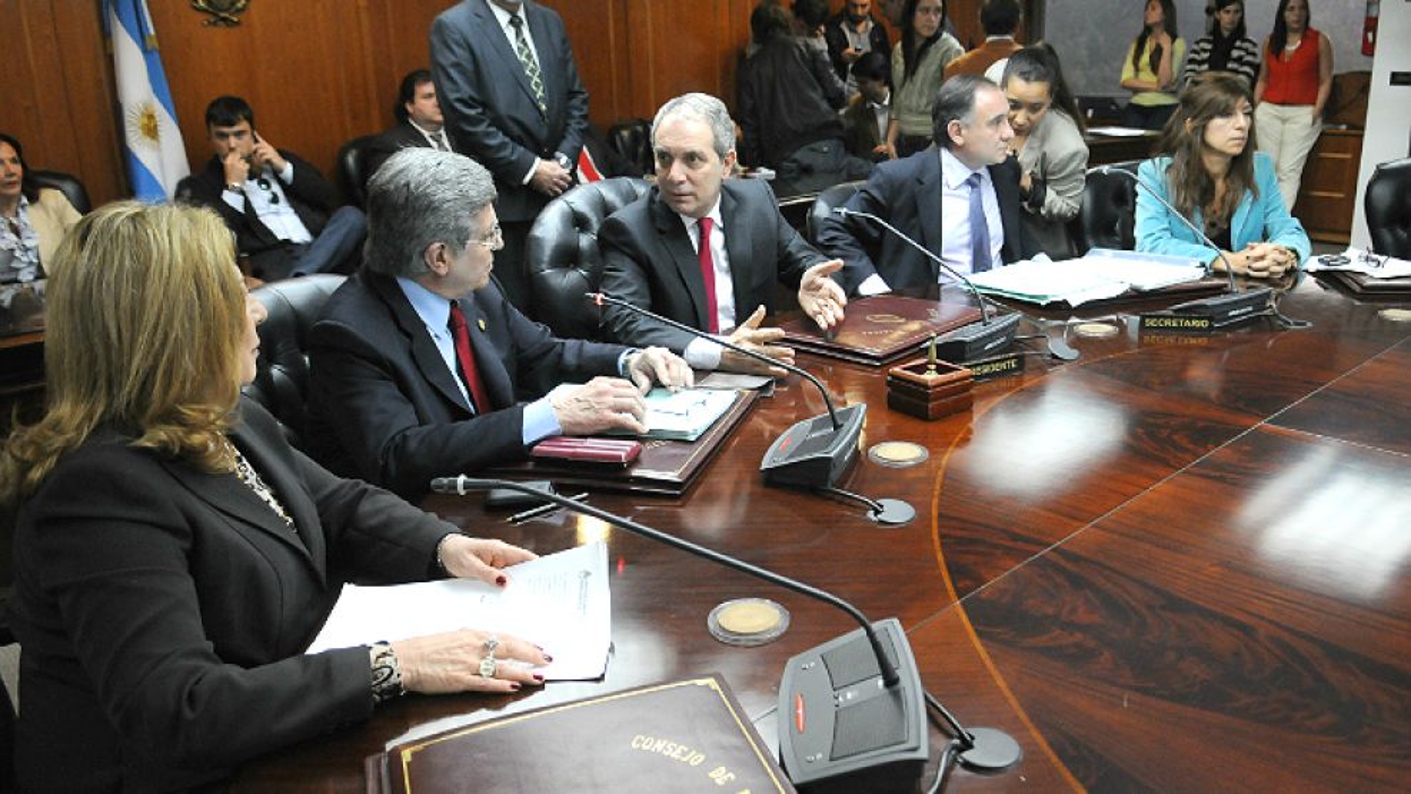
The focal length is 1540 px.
Along its longest axis, how long is the microphone at pixel (801,441) in m? Round it.

0.5m

Compute the depth of the suit jacket at pixel (416,386) in camera coordinates. Use m. Round it.

2.5m

Compare the microphone at pixel (801,441) with the red tie at pixel (708,276): which one is closer to the camera?

The microphone

